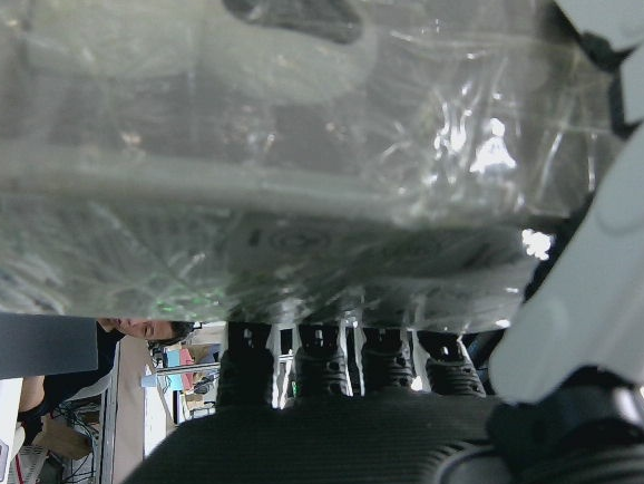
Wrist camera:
> Between the surface at (214,155) and the surface at (26,346), which is further from where the shot was taken?
surface at (26,346)
> Can the camera see the box right now? Write 1 for yes and 0 for no.
1
> How far away does the surface at (588,115) sit from the point where this was shot? I need it in inches. Leave out the unit.
4.0
